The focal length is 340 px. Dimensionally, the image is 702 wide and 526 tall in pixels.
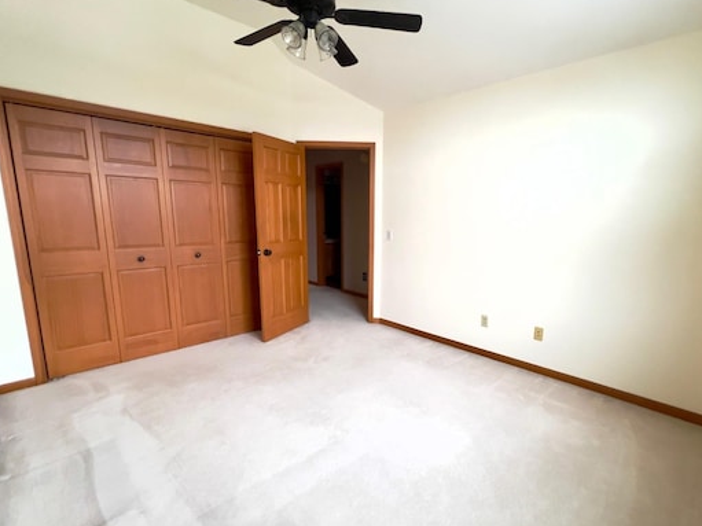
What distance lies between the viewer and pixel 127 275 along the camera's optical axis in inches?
118

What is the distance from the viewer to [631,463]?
1581mm

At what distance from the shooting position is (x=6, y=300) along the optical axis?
101 inches

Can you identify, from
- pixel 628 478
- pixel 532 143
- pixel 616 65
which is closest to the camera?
pixel 628 478

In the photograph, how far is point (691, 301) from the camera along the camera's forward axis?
1867mm

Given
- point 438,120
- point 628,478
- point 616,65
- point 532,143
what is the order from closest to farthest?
point 628,478, point 616,65, point 532,143, point 438,120

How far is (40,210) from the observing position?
2.64 m

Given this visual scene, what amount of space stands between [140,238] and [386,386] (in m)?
2.33

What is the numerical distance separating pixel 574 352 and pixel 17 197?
4.02 metres

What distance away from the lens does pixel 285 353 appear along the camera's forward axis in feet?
10.2

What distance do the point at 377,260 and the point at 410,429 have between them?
2182 millimetres

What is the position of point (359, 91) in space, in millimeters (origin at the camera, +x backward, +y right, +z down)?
(-3440, 114, -1670)

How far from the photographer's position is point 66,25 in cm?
257

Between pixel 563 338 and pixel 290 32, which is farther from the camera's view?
pixel 563 338

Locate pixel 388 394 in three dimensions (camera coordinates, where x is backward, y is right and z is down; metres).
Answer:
(-2.36, 0.28, 0.93)

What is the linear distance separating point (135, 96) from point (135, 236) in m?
1.07

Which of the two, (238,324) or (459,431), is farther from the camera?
(238,324)

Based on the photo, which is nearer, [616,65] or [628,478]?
[628,478]

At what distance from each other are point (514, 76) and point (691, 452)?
2.66m

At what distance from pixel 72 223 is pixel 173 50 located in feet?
5.08

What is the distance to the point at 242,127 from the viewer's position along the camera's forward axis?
3.37m

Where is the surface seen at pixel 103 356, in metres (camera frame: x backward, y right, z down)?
(-2.94, -1.94, 0.75)

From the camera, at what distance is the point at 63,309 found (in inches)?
109
